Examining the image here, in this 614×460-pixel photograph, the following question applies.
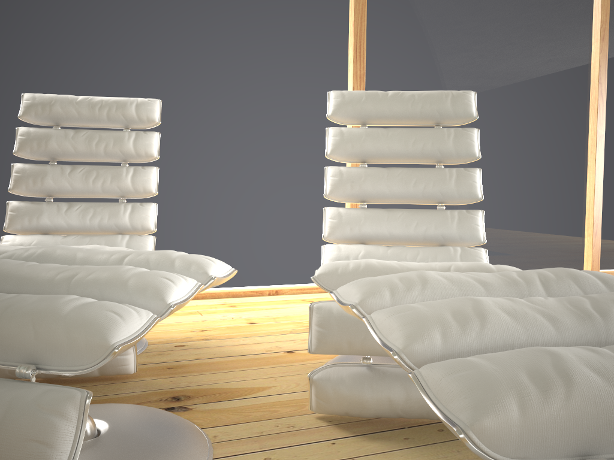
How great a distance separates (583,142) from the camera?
3.70 metres

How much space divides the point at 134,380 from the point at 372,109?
4.08 ft

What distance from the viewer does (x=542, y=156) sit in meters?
3.58

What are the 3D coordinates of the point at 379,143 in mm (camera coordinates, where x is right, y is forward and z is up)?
(263, 1938, 258)

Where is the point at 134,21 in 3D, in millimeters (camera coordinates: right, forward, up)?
(-860, 2642, 956)

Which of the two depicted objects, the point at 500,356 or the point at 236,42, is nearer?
the point at 500,356

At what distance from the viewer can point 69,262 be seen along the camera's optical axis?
1.15 m

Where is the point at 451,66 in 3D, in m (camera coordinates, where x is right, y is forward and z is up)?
(0.89, 3.30, 0.91)

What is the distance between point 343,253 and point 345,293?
919 mm

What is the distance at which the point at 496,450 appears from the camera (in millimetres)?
510

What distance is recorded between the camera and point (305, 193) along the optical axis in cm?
300

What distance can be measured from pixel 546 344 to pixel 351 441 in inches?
25.9

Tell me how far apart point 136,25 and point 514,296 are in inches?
94.0

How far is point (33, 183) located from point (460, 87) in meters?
2.48

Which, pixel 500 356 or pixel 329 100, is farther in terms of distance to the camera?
pixel 329 100

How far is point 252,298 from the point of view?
2838 millimetres

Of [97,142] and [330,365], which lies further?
[97,142]

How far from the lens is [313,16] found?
2.97 metres

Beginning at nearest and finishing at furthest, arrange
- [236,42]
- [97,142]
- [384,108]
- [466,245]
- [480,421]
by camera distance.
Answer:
[480,421] → [466,245] → [384,108] → [97,142] → [236,42]

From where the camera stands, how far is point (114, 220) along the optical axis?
2083 millimetres

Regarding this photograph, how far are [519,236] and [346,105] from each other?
2.06 m

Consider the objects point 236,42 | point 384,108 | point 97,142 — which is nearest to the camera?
point 384,108

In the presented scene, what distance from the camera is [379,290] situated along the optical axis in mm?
835
